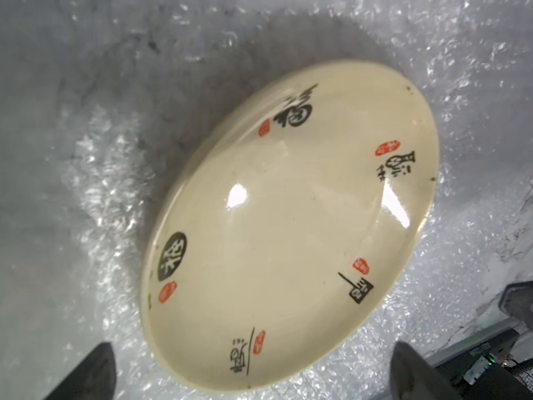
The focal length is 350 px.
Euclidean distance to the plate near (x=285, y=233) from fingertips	3 inches.
